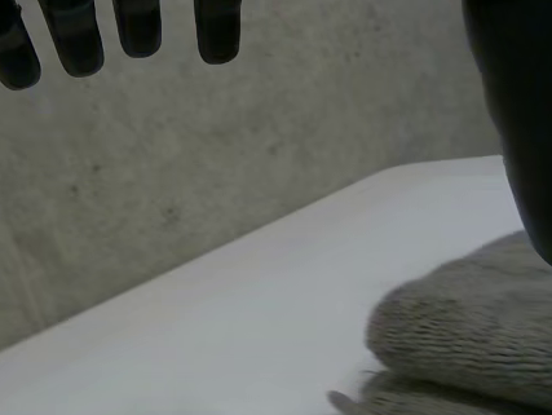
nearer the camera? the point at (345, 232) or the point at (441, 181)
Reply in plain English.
the point at (345, 232)

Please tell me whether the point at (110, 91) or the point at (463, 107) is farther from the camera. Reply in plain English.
The point at (463, 107), it's more distant.

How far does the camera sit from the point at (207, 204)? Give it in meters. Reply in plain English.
Somewhere near 0.74m.

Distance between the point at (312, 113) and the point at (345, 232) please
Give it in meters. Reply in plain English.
Estimated: 0.31m.

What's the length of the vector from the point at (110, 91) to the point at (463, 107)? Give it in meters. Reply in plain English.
That's roughly 0.74m.

